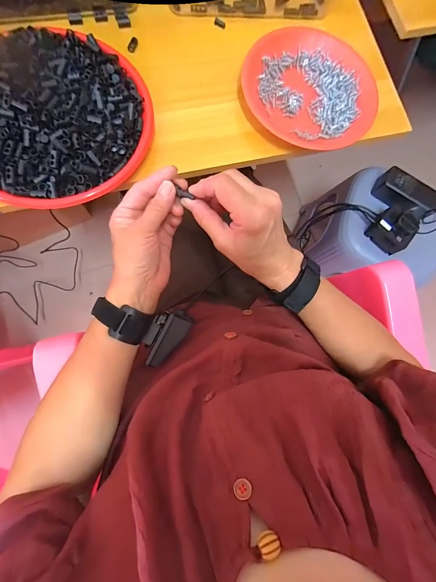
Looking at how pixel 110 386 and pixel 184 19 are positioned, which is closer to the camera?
pixel 110 386

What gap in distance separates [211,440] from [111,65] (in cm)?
43.6

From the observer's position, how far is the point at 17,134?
30.7 centimetres

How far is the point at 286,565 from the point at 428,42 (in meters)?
1.584

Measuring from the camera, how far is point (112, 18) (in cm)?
38.7

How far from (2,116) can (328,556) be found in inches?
19.06

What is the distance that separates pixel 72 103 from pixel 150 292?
244 mm

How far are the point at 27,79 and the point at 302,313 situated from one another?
41.5cm

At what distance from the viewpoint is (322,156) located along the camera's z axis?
95.1cm

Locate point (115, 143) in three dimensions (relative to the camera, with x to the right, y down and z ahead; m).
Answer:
(-0.123, -0.177, 0.326)

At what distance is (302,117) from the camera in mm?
392

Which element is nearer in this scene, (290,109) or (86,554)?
(86,554)

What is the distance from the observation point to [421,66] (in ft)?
3.535

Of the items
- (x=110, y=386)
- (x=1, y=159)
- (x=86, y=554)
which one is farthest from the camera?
(x=1, y=159)

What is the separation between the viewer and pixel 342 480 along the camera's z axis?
0.583 feet

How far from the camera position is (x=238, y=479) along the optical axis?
198mm

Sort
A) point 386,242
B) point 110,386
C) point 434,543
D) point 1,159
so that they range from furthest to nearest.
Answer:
point 386,242, point 1,159, point 110,386, point 434,543

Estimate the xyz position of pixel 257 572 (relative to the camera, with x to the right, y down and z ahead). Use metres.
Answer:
(0.023, 0.162, 0.156)

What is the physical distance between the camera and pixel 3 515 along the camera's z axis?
0.217 metres

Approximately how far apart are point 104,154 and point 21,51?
14.8 cm

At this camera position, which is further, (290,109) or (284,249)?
(290,109)

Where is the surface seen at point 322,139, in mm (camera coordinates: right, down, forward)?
(148, -215, 386)

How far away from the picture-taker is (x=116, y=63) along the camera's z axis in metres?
0.342
